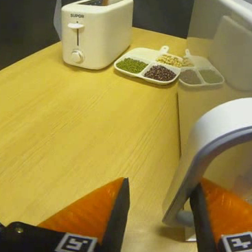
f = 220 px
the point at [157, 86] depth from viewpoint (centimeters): 46.4
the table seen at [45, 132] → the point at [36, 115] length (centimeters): 5.5
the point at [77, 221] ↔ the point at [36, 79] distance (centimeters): 44.9
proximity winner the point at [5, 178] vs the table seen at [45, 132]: point at [5, 178]
